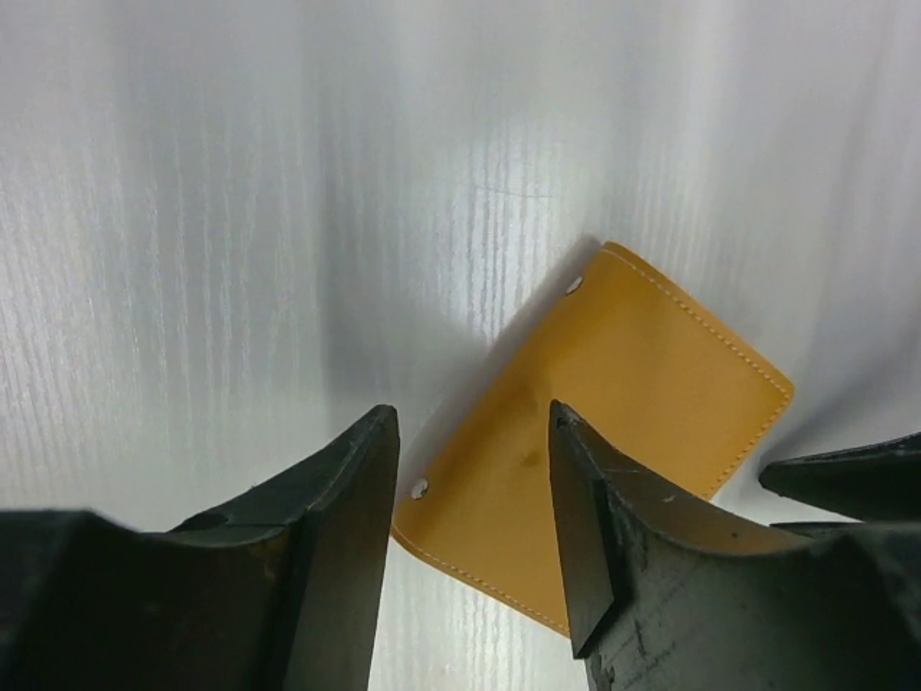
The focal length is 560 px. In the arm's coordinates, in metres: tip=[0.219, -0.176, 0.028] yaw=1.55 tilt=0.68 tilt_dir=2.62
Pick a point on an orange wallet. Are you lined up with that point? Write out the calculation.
Orange wallet: pixel (628, 351)
Going straight down, the gripper lands at: (452, 398)
Gap right in the image ≈ 0.046 m
Gap up in the image ≈ 0.014 m
Image right, in the arm's axes = (cos(yaw), sin(yaw)) = (cos(1.55), sin(1.55)) = (0.021, 1.000)
Image up, in the arm's axes = (-sin(yaw), cos(yaw)) = (-1.000, 0.021)
Move = gap right × image right + gap up × image up = 0.046 × (0.021, 1.000) + 0.014 × (-1.000, 0.021) = (-0.013, 0.046) m
Target = tip + move = (0.219, -0.176) + (-0.013, 0.046) = (0.206, -0.130) m
Length of the move = √((-0.013)² + 0.046²) = 0.048 m
Lined up (within 0.02 m)? 0.048 ≥ 0.02, so no
